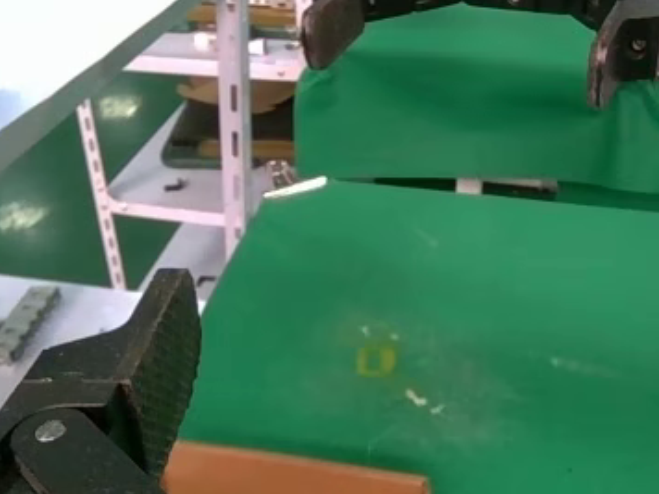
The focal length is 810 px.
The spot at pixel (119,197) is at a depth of 1.77 m.
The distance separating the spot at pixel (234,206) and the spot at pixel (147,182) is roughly 1.00 m.
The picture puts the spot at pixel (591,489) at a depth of 0.57 m.
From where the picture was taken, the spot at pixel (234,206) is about 0.88 m away.
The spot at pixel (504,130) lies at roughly 1.37 m from the camera.
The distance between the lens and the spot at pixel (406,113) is 1.38 m.
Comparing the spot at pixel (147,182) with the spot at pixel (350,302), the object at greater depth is the spot at pixel (147,182).
